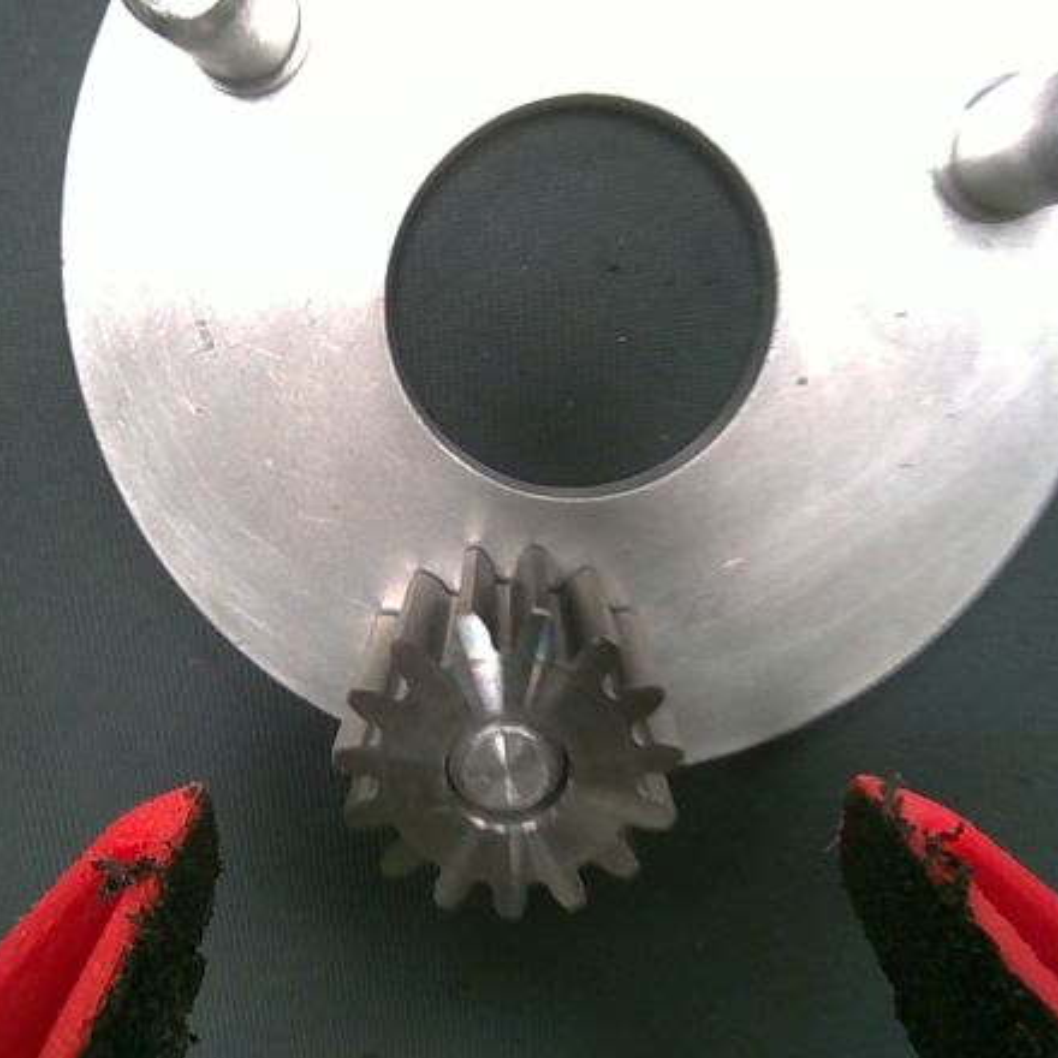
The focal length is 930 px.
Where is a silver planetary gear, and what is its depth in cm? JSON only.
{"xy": [508, 734], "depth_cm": 10.8}
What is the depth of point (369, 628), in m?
0.135
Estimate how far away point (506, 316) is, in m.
0.126
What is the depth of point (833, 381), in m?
0.120
